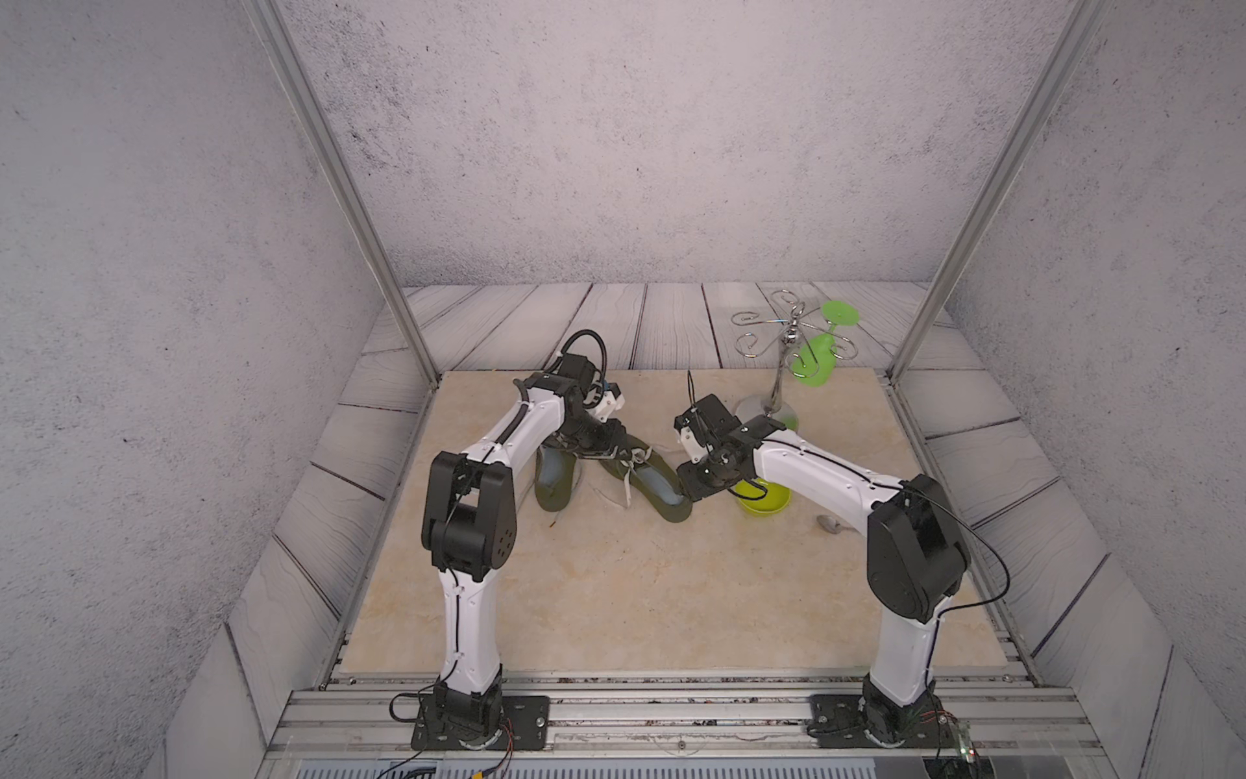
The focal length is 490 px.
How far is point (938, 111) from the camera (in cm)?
82.5
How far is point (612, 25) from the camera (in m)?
0.738
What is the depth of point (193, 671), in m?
0.602
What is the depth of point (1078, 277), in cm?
75.9
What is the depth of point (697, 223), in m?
0.980
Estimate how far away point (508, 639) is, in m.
0.841
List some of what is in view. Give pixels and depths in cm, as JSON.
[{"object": "green plastic wine glass", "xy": [819, 367], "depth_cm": 102.0}, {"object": "aluminium base rail", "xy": [646, 717], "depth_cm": 75.9}]
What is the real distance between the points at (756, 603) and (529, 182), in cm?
87.1
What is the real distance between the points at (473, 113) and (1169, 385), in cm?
108.3
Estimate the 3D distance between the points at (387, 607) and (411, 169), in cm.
78.8
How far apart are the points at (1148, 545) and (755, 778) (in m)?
0.625
